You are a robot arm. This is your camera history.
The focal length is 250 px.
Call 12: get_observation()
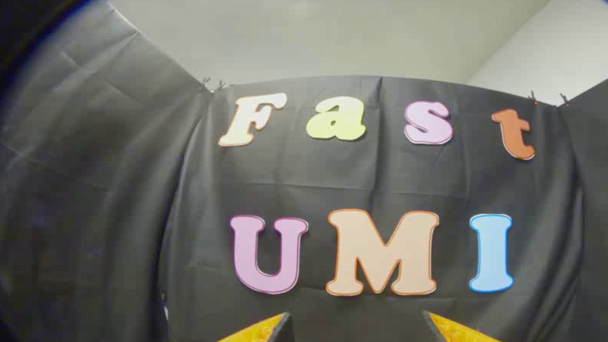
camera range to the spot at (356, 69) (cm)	181.7
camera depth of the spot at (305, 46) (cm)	165.4
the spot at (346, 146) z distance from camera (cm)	85.4
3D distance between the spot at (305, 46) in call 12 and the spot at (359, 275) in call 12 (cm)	174.2
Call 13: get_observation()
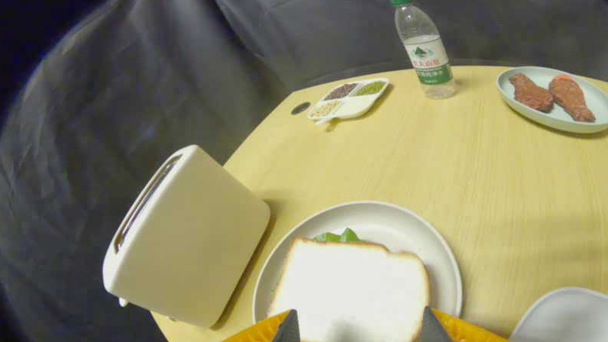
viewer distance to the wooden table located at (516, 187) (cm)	19.5
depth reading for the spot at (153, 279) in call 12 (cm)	80.8
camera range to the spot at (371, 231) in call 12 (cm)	70.7
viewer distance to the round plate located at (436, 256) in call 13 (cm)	18.3
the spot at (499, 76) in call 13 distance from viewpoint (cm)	29.5
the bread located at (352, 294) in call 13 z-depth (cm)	18.2
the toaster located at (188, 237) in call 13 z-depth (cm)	25.5
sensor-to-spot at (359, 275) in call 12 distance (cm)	67.0
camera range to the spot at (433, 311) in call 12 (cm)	55.8
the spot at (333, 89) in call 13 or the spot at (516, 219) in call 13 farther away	spot at (333, 89) in call 13
